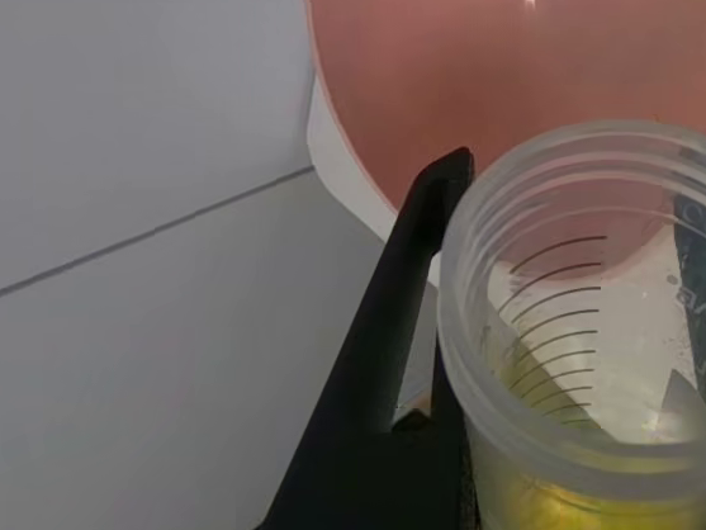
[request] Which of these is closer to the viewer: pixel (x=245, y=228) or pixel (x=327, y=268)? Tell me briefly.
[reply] Looks like pixel (x=245, y=228).
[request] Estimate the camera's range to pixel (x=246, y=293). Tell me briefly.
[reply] Estimated at 0.490 meters.
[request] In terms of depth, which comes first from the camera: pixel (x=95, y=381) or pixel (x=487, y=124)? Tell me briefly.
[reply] Going with pixel (x=487, y=124).
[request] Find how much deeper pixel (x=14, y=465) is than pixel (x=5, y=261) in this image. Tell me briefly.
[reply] By about 0.078 meters.
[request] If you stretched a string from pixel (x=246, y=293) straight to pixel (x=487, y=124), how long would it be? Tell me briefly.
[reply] Just about 0.234 meters.
